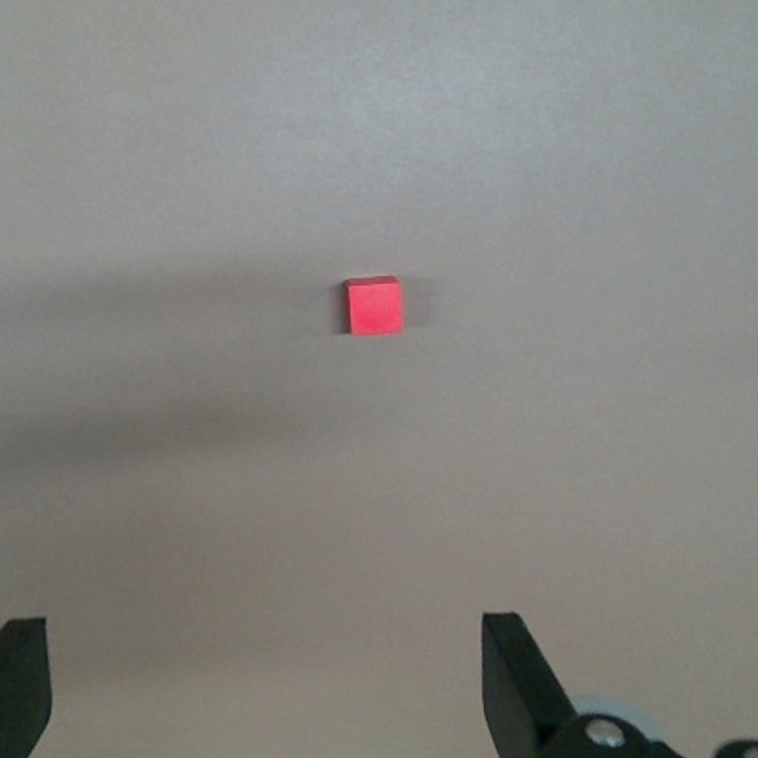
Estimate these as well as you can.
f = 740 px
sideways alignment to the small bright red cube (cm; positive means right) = 5.6
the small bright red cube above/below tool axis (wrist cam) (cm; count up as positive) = 6.1
